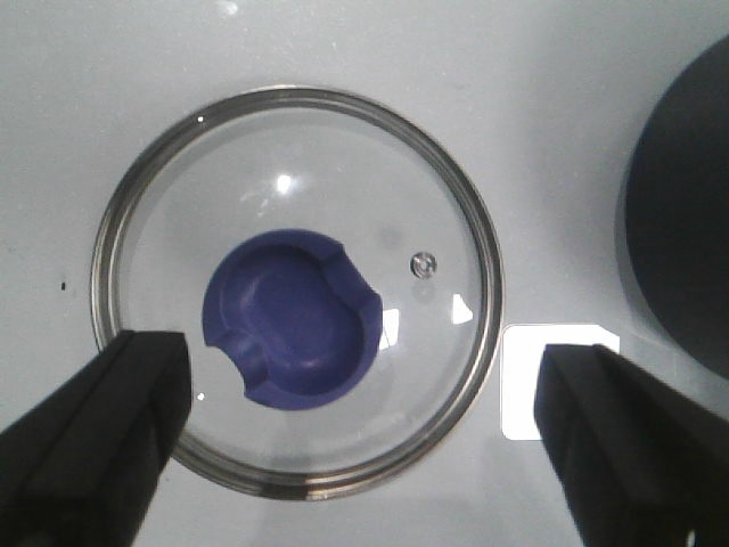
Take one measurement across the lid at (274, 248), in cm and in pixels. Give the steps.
Real size ≈ 17.7 cm
Opposite edges: (186, 119), (417, 458)
Size in the image = √((417 − 186)² + (458 − 119)²) = 410 px
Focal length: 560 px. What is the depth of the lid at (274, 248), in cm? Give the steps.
Distance = focal length × real size ÷ size in the image = 560 × 17.7 ÷ 410 = 24.2 cm
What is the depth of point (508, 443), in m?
0.257
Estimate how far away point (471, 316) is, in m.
0.250
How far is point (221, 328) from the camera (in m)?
0.187
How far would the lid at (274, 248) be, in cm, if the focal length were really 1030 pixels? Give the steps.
Distance = focal length × real size ÷ size in the image = 1030 × 17.7 ÷ 410 = 44.5 cm
